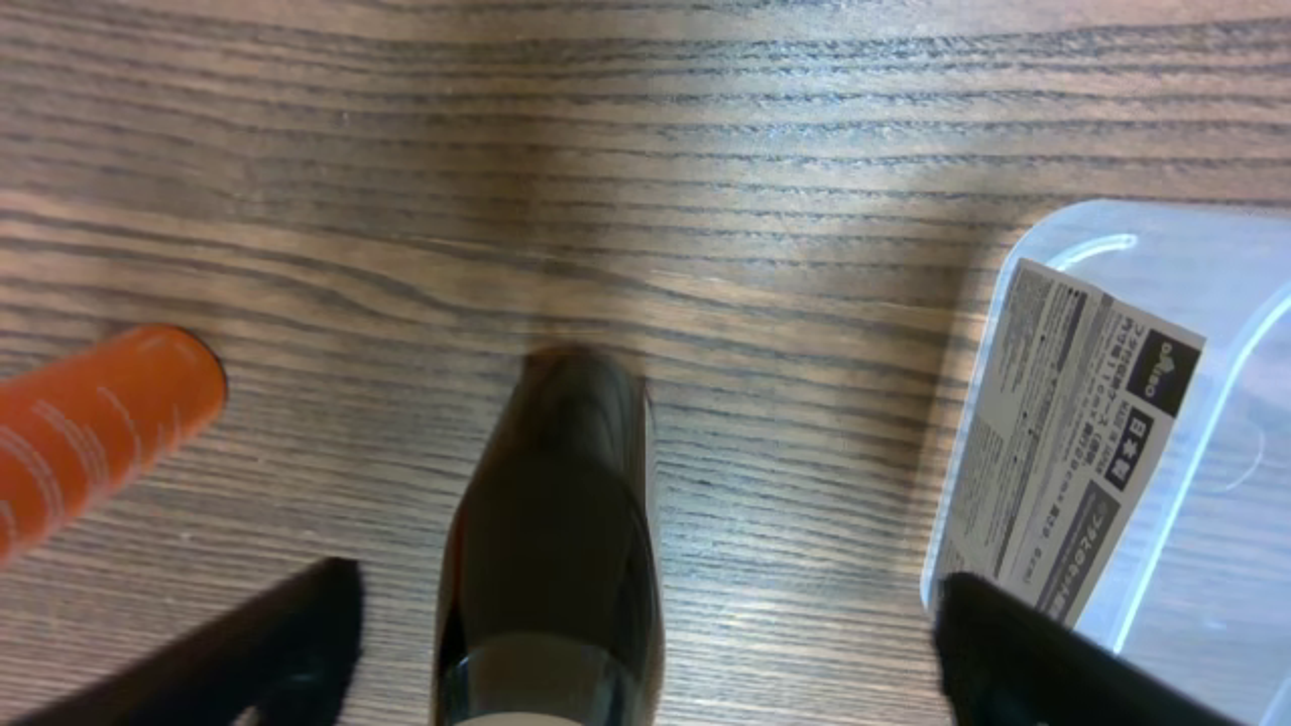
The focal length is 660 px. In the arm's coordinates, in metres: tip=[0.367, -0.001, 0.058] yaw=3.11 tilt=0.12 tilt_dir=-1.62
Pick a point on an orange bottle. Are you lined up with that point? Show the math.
Orange bottle: at (101, 412)
Where the gripper would land: (641, 597)
Offset right in the picture ≈ -0.099 m
Offset up in the picture ≈ 0.014 m
Picture right, in the arm's axes = (cos(yaw), sin(yaw)) = (cos(3.11), sin(3.11)) = (-1.000, 0.032)
Picture up, in the arm's axes = (-sin(yaw), cos(yaw)) = (-0.032, -1.000)
Move = offset right × picture right + offset up × picture up = -0.099 × (-1.000, 0.032) + 0.014 × (-0.032, -1.000) = (0.099, -0.017) m
New position = tip + move = (0.367, -0.001) + (0.099, -0.017) = (0.466, -0.018) m
Length of the move = √(0.099² + (-0.017)²) = 0.100 m
Lined up (within 0.02 m)? 0.100 ≥ 0.02, so no
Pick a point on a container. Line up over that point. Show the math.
Container: at (1185, 612)
Where the gripper would land: (641, 597)
Offset right in the picture ≈ 0.148 m
Offset up in the picture ≈ -0.056 m
Picture right, in the arm's axes = (cos(yaw), sin(yaw)) = (cos(3.11), sin(3.11)) = (-1.000, 0.032)
Picture up, in the arm's axes = (-sin(yaw), cos(yaw)) = (-0.032, -1.000)
Move = offset right × picture right + offset up × picture up = 0.148 × (-1.000, 0.032) + (-0.056) × (-0.032, -1.000) = (-0.146, 0.061) m
New position = tip + move = (0.367, -0.001) + (-0.146, 0.061) = (0.221, 0.060) m
Length of the move = √((-0.146)² + 0.061²) = 0.158 m
Lined up before the move (within 0.02 m)? 0.158 ≥ 0.02, so no
